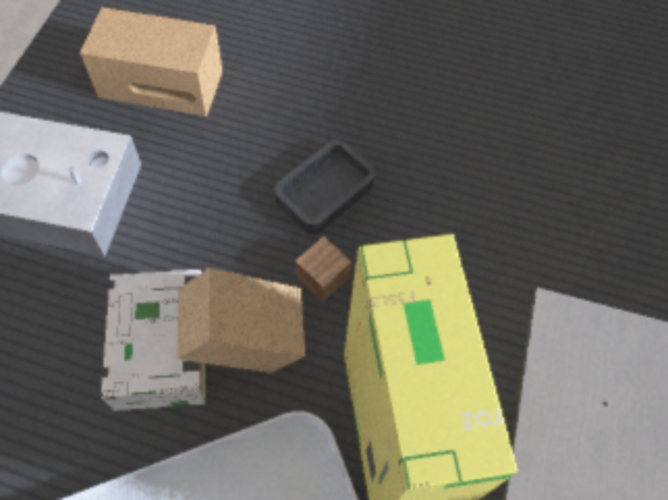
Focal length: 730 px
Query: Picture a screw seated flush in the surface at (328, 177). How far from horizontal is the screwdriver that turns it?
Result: 90 deg
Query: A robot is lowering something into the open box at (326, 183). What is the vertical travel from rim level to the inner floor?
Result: 1.5 centimeters
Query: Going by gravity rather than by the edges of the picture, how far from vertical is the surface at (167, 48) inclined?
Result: 90 deg
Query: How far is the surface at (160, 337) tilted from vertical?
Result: 90 deg
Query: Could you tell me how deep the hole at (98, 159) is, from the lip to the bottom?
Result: 1.1 centimeters
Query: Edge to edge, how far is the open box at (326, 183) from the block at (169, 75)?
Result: 11.5 centimeters
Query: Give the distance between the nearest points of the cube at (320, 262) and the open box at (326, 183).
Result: 2.0 centimeters
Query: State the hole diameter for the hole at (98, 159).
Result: 1.9 centimeters
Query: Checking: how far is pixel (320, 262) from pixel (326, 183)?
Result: 9.8 centimeters
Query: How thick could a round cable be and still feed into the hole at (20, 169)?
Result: 3.2 centimeters
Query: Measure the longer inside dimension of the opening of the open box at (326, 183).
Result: 7.5 centimeters
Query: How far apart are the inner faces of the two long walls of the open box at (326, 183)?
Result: 4.6 centimeters
